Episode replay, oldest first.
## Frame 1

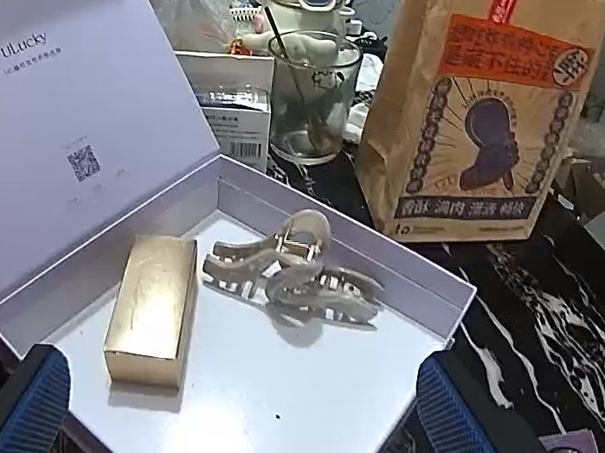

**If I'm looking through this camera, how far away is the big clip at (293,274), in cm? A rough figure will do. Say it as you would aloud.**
Thirty-five centimetres.

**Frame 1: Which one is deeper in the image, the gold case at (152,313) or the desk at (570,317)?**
The desk.

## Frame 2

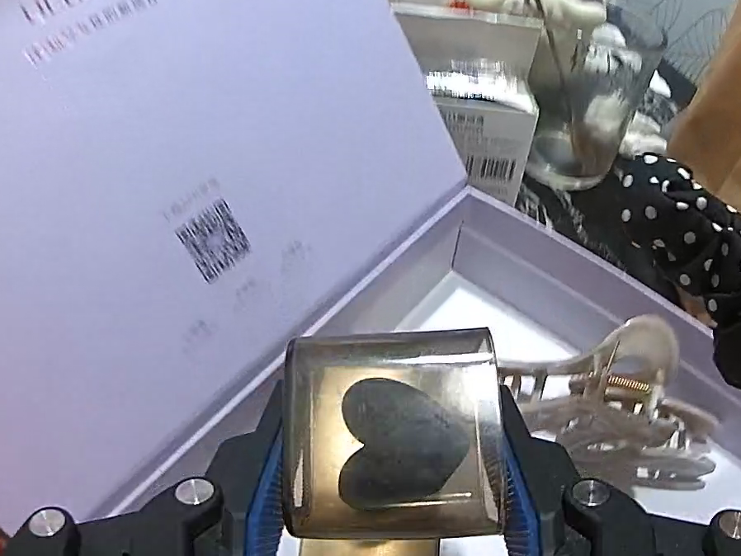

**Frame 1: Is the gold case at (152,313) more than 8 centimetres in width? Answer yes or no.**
No.

